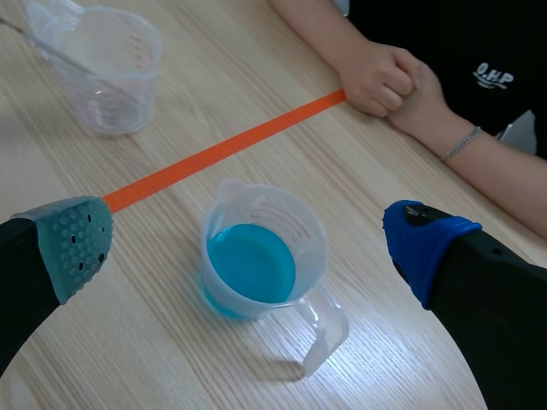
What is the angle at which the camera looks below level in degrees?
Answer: 55 deg
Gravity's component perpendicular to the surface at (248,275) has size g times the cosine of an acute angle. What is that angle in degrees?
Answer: 7 deg
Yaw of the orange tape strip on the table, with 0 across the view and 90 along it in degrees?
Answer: 42 deg
